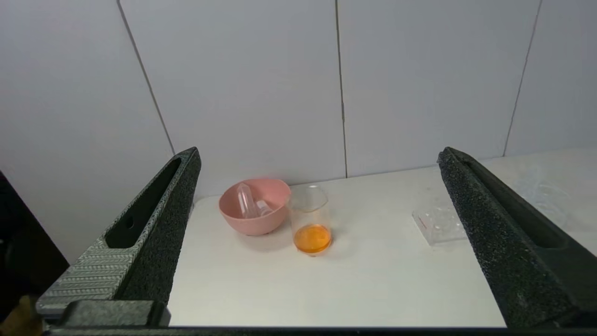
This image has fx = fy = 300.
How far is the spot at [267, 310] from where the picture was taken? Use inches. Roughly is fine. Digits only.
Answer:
19
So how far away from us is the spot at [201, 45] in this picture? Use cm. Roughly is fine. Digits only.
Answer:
59
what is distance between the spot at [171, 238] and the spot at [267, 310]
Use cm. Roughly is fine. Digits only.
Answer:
43
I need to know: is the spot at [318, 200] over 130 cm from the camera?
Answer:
no
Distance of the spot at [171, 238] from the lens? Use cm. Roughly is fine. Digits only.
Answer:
9
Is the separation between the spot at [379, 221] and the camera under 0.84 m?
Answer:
yes
